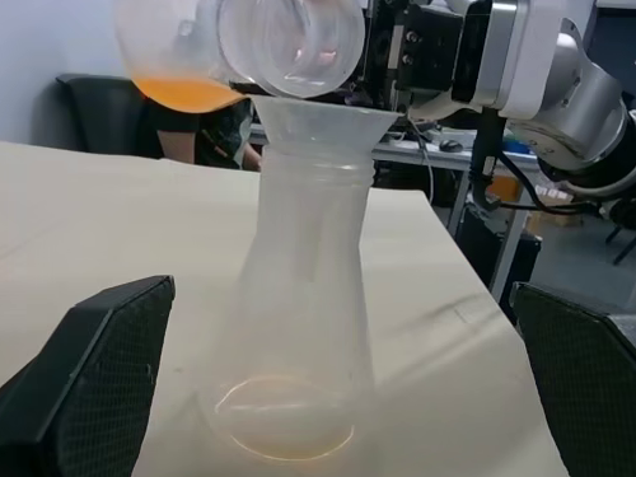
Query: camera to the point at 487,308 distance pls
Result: Depth: 424 millimeters.
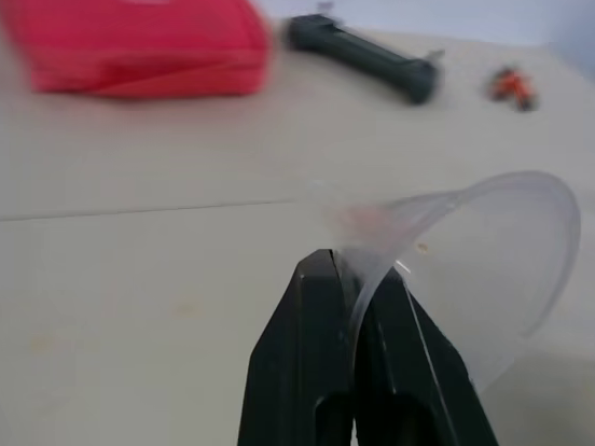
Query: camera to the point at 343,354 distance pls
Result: Depth: 60 millimeters.
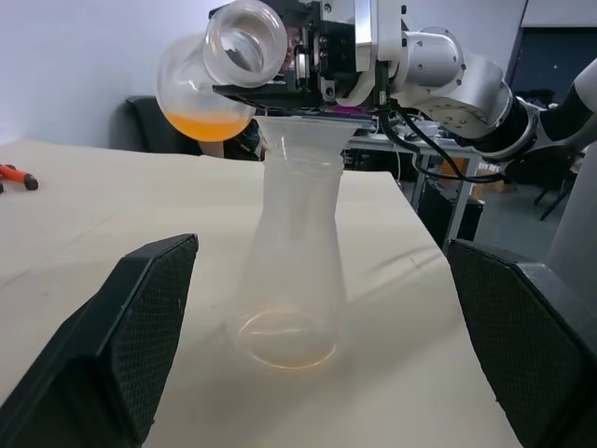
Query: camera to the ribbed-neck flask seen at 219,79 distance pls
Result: Depth: 224 millimeters.
